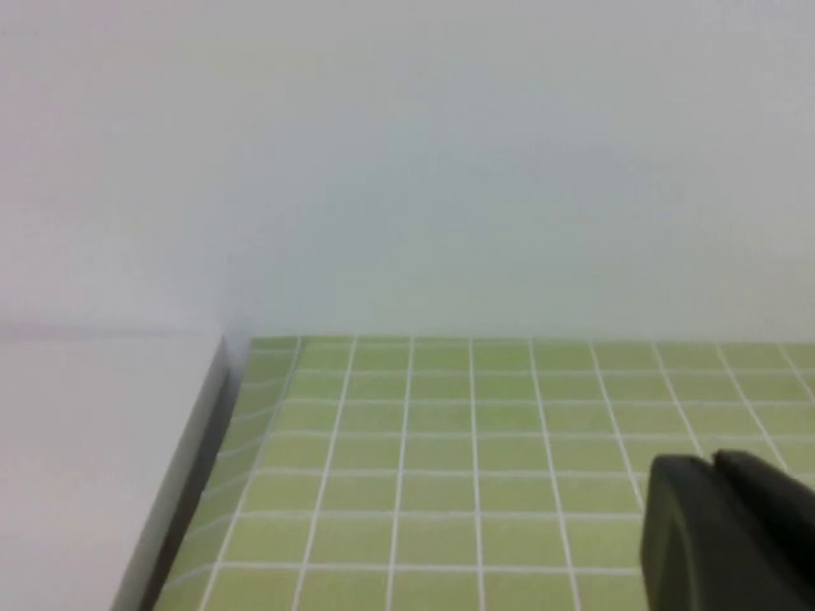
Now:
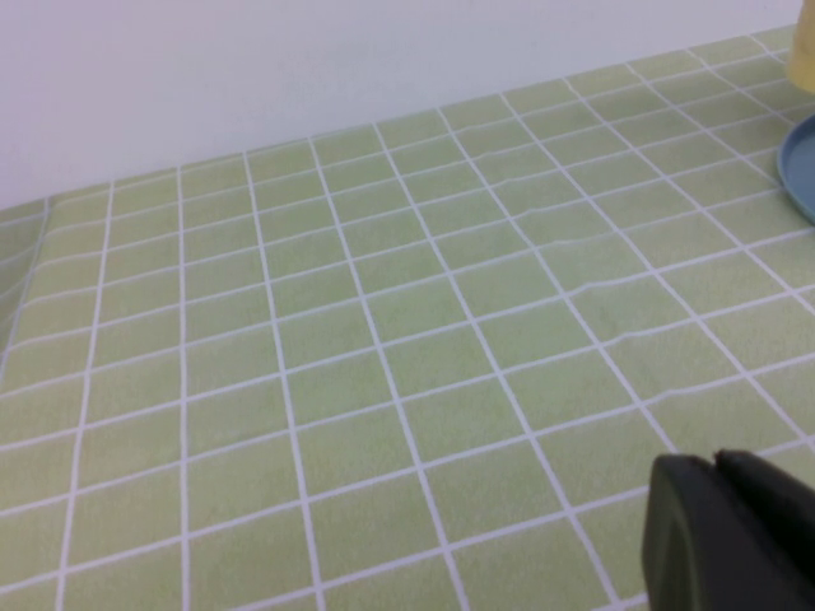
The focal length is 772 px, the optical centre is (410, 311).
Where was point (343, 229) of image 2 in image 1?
[548, 440]
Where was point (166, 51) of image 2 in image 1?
[432, 247]
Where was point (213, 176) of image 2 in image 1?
[440, 353]
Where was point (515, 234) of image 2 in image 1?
hidden
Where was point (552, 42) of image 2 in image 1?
[779, 307]
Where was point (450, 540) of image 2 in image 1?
out of view
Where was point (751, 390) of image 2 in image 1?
out of view
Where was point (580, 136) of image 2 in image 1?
[792, 407]
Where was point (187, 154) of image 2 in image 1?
[423, 328]
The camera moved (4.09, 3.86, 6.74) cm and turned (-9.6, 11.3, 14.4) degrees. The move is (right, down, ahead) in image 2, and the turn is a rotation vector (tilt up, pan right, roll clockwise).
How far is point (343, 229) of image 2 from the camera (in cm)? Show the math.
Match in image 1: (548, 440)
Lens distortion: small
Corrected for the turn = (548, 440) rotated by (9.6, -11.3, -14.4) degrees = (406, 291)
Shift in x = 406 − 343 = 63 px
Pixels from centre = 406 − 410 = -4 px
Depth = (focal length × move right − pixels from centre × move ahead) / shift = (772 × 4.09 − (-4) × 6.74) / 63 = (3157.48 − (-26.96)) / 63 = 3184.44 / 63 = 50.5 cm
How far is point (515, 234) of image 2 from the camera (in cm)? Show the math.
Match in image 1: hidden, so can't triangulate
Depth by eye ≈ 47.9 cm
